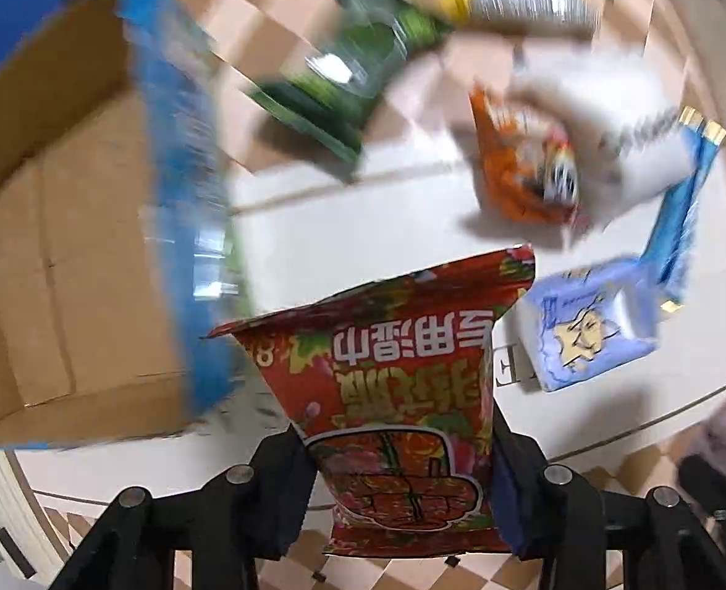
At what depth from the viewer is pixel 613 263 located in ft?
0.572

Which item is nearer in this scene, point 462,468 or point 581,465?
point 462,468

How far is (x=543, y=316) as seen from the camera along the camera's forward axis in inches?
6.89

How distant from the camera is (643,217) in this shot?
19.0cm

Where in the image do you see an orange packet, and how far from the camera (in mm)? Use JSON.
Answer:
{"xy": [523, 161], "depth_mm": 159}

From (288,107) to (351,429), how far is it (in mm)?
146

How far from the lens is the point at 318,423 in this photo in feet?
0.309

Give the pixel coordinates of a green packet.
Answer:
[353, 68]

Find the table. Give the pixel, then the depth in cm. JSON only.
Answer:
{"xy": [344, 229], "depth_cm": 20.2}

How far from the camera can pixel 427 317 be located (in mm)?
78

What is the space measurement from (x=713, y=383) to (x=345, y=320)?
302 millimetres

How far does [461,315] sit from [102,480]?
1.023 ft

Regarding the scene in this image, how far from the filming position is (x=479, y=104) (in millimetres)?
157

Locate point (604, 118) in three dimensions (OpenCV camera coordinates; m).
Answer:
(0.123, -0.092, 0.152)

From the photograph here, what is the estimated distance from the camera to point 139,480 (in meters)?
0.222

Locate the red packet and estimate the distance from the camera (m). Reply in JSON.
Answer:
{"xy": [402, 396], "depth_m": 0.085}

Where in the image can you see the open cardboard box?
(54, 229)

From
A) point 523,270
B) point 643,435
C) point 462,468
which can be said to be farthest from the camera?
point 643,435

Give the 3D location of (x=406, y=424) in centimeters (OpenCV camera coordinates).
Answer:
(1.0, 3.1, 8.8)

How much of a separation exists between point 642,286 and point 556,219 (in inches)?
2.64

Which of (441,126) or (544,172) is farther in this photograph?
(441,126)

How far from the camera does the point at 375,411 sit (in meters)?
0.089

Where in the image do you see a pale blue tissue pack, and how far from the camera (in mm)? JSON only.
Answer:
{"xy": [590, 331], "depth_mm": 174}
